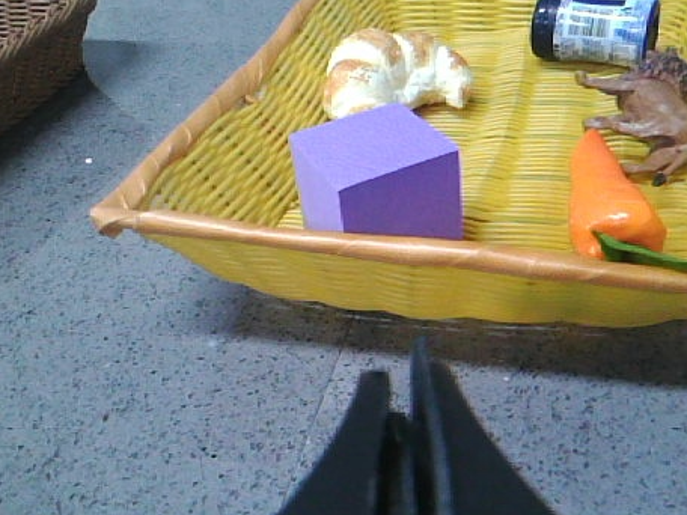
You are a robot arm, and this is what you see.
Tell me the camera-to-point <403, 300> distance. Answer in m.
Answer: 0.312 metres
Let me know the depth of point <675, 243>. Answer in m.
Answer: 0.352 metres
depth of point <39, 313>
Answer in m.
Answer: 0.385 metres
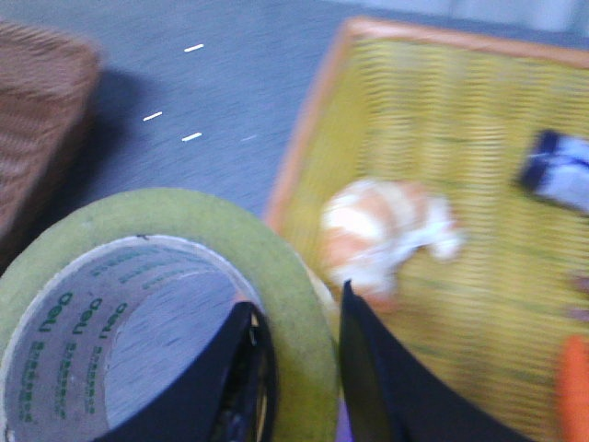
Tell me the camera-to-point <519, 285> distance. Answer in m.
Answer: 0.324 metres
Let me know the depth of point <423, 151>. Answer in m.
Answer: 0.377 metres
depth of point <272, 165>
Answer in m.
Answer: 0.391 metres
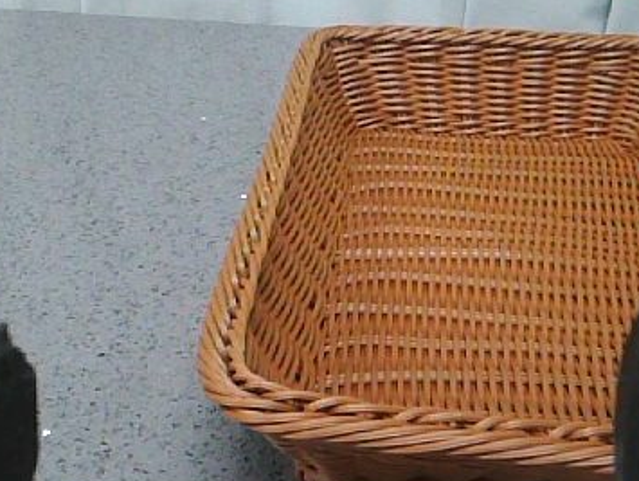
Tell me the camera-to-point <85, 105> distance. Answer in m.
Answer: 0.596 metres
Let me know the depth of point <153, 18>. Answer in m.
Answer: 0.735 metres
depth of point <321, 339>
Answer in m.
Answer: 0.381 metres
